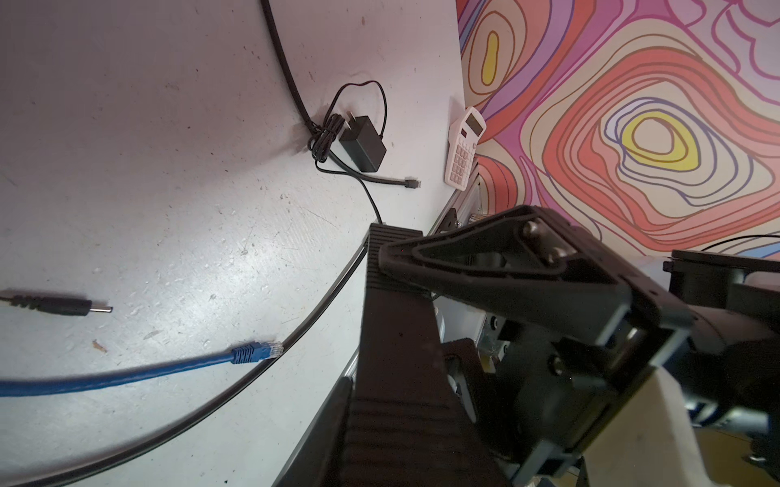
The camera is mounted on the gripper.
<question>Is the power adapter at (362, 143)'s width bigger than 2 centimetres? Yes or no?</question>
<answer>yes</answer>
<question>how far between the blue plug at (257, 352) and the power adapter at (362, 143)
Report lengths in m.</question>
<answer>It's about 0.215 metres.</answer>
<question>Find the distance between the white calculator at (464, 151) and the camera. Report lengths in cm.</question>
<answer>57.8 centimetres, roughly.</answer>
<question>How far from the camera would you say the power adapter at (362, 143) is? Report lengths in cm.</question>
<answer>Its depth is about 29.6 centimetres.</answer>
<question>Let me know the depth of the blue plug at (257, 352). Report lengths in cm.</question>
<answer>About 23.4 centimetres.</answer>
